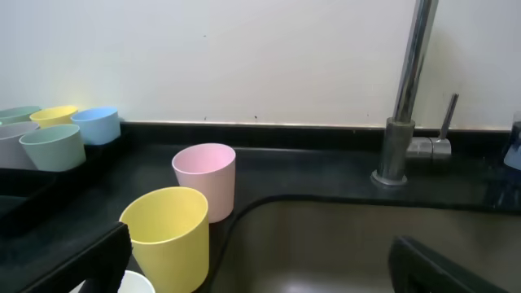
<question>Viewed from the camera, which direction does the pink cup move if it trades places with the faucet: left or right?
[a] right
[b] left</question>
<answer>a</answer>
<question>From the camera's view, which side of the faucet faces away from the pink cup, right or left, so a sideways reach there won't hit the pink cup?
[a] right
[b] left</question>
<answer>a</answer>
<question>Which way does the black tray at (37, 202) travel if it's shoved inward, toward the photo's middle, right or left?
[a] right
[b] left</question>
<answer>a</answer>
